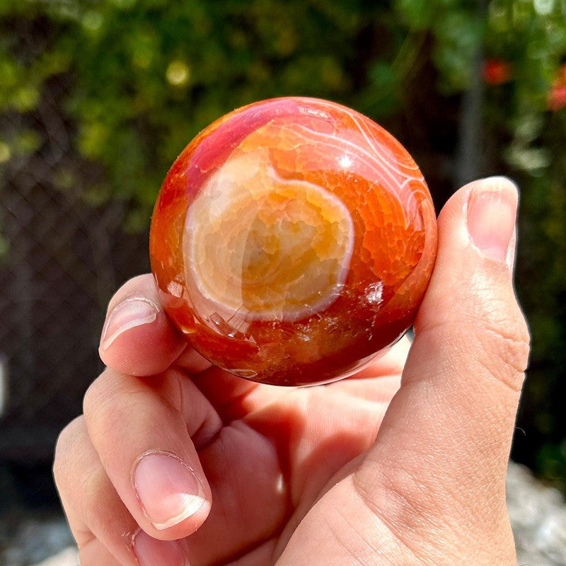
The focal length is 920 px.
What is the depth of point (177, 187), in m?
0.192
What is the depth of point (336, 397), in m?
0.256
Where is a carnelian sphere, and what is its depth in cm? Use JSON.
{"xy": [292, 242], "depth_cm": 17.9}
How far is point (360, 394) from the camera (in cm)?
25.9
